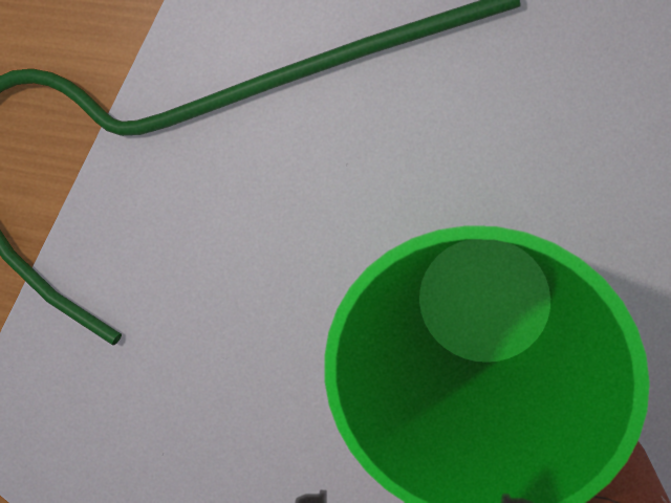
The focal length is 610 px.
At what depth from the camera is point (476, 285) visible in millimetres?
220

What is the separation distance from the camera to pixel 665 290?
0.208 meters

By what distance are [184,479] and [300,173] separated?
0.146 meters

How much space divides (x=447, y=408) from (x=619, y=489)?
0.170 ft

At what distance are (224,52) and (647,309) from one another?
17.9 cm

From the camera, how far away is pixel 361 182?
0.749 feet

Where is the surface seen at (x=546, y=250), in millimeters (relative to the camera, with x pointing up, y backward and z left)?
(0, -135, -47)

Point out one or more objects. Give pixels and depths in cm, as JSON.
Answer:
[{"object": "cup", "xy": [485, 371], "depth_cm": 21.7}]

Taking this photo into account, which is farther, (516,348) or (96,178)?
(96,178)

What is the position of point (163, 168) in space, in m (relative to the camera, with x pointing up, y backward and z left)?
(0.034, -0.248, 0.070)

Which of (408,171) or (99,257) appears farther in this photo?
(99,257)

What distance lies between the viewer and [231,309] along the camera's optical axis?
0.822 feet

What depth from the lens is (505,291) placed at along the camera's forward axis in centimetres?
21.7

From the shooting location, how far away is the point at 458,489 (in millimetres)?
158

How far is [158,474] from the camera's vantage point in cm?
27.3

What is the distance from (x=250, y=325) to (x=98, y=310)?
0.233ft

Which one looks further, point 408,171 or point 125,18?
point 125,18

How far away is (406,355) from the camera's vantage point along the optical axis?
0.658 feet
